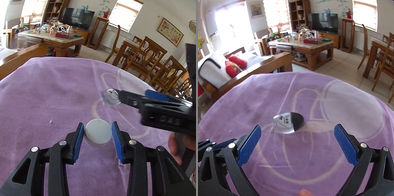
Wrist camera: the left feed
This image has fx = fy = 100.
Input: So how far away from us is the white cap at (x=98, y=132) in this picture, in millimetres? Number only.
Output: 114
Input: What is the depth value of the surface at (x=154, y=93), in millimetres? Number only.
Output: 177
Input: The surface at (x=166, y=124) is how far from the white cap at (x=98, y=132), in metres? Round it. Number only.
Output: 0.08
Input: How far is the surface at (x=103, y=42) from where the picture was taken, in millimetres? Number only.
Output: 2953
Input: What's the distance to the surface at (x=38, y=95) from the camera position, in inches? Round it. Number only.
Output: 6
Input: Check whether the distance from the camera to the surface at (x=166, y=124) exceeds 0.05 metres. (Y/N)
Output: Y.
